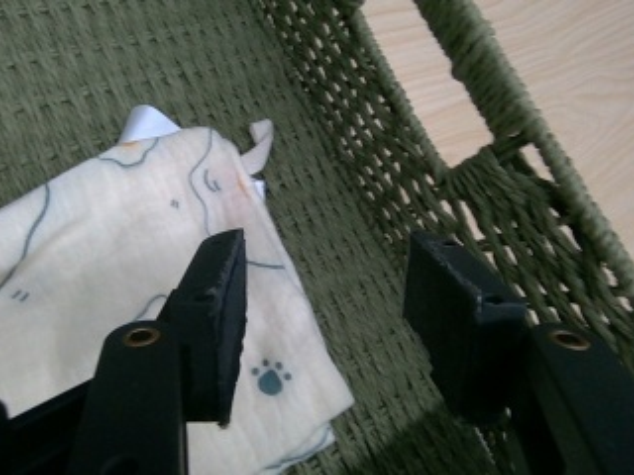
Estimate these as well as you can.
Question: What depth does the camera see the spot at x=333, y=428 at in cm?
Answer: 20 centimetres

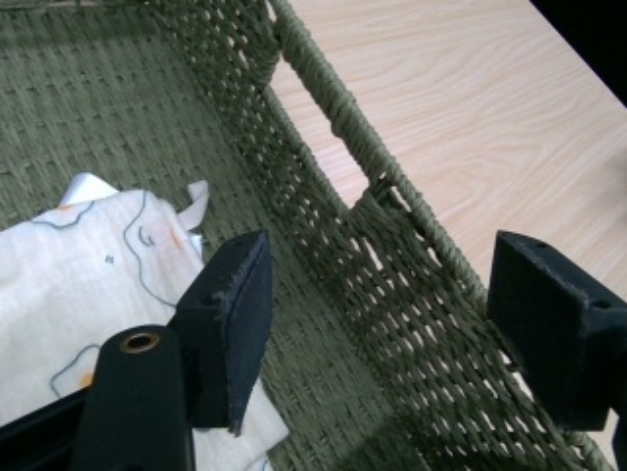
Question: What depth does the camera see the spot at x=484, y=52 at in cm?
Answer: 46 centimetres

